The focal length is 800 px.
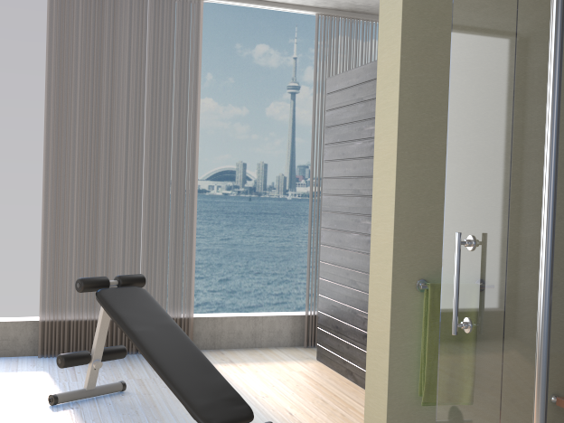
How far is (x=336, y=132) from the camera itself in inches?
229

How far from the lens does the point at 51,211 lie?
5998 mm

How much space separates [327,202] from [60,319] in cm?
215

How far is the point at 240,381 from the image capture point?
5.36 meters

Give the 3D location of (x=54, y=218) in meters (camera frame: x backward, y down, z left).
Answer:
(-6.00, 0.05, 1.65)

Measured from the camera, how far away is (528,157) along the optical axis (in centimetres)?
203

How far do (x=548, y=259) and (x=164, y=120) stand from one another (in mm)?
4586

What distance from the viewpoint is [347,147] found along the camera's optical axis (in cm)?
561

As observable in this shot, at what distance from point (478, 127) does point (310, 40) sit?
34.3 m

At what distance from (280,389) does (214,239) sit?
31.9 metres

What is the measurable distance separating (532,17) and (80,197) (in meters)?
4.57

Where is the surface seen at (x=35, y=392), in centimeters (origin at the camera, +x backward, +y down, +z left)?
(-499, 110, 148)

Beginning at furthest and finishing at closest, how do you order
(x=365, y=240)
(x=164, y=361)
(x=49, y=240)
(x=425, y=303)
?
(x=49, y=240) > (x=365, y=240) > (x=164, y=361) > (x=425, y=303)

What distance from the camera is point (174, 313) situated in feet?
20.5

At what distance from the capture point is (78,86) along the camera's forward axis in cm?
600

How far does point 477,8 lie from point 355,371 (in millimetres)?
3480

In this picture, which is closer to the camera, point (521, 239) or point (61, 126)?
point (521, 239)

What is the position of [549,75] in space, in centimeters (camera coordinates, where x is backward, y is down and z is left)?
(-195, -34, -66)

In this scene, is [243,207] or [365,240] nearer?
[365,240]

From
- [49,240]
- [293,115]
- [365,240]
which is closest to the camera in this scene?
[365,240]

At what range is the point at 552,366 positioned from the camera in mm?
1961

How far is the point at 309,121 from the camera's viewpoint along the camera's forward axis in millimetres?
35817

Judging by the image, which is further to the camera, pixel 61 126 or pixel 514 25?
pixel 61 126
